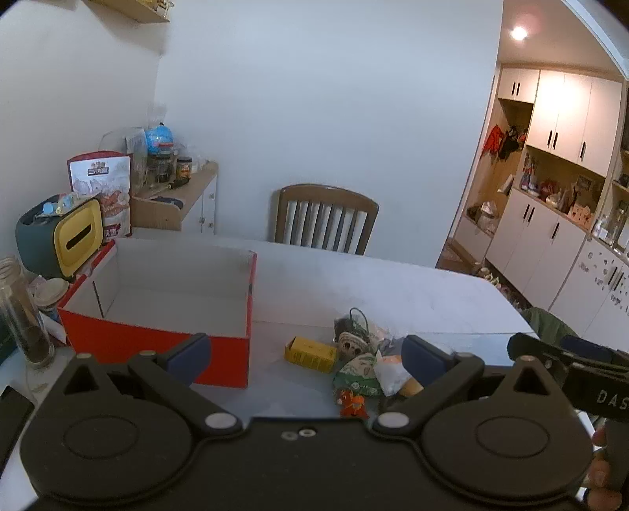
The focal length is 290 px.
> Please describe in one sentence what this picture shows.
A black gripper is positioned before a white table holding an open red box, a small yellow carton and a pile of assorted small items, with a wooden chair behind it and white cabinets in the background.
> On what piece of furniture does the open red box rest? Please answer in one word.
Table
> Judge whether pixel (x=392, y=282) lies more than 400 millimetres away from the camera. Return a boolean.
True
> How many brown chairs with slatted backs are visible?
One brown chair with a slatted back is visible.
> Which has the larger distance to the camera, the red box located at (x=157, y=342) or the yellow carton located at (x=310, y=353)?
The yellow carton
